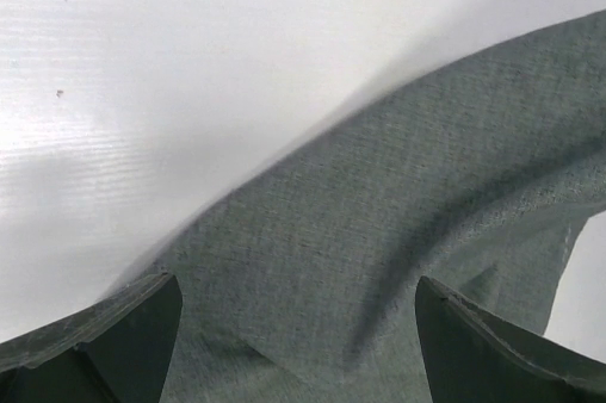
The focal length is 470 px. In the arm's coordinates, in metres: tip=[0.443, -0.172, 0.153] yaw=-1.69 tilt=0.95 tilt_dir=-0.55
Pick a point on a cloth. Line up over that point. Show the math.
Cloth: at (465, 181)
Spot straight below the gripper: (185, 245)
Offset right in the image ≈ 0.168 m
Offset up in the image ≈ 0.040 m
Image right, in the arm's axes = (cos(yaw), sin(yaw)) = (cos(-1.69), sin(-1.69)) = (-0.119, -0.993)
Image up, in the arm's axes = (-sin(yaw), cos(yaw)) = (0.993, -0.119)
Move = offset right · image right + offset up · image up = 0.168 · (-0.119, -0.993) + 0.040 · (0.993, -0.119) = (0.020, -0.172) m
Target = tip + move = (0.443, -0.172) + (0.020, -0.172) = (0.463, -0.344) m
Length of the move = √(0.020² + (-0.172)²) = 0.173 m
Lined up to begin with (within 0.02 m)? 0.173 ≥ 0.02, so no
